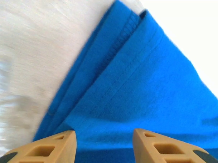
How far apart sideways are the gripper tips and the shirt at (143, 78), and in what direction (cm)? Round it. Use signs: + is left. -3
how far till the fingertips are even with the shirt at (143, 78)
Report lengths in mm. 28
